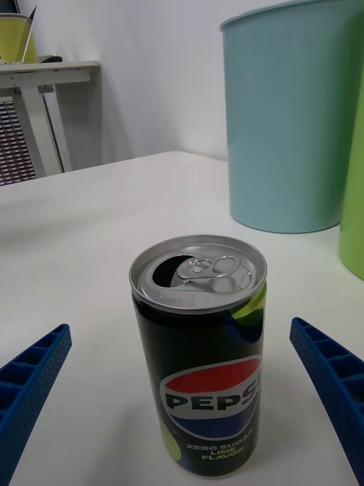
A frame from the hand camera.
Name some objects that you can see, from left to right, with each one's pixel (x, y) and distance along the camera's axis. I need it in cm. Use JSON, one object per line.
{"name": "black pepsi can", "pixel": [199, 300], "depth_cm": 9.7}
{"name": "light blue bin", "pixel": [292, 70], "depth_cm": 27.0}

